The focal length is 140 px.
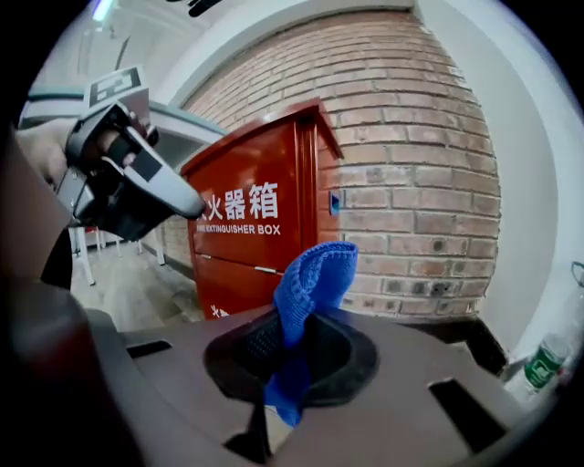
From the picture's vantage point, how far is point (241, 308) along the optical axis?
24.3 centimetres

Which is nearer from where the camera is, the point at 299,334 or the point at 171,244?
the point at 299,334

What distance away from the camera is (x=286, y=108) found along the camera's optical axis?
13.7cm

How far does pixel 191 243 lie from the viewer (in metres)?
0.300

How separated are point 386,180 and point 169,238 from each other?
1462mm

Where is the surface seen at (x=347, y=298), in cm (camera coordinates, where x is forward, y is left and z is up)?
(38.1, -15.8, -19.4)

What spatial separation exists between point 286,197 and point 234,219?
3.99 inches

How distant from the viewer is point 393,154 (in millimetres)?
280

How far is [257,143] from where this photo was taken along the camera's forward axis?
17.1cm

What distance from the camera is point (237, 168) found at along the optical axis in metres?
0.192

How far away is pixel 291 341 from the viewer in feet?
0.283

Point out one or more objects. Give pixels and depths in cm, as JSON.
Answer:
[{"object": "blue knitted cloth", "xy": [310, 283], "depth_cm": 8.9}]

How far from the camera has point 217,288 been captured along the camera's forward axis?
0.271 metres

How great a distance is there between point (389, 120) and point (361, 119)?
76 mm

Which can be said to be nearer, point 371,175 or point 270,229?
point 270,229

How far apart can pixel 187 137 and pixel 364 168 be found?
583 millimetres

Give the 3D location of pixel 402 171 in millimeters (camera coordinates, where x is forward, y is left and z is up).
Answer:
(278, -272, 160)

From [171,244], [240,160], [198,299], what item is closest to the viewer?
[240,160]
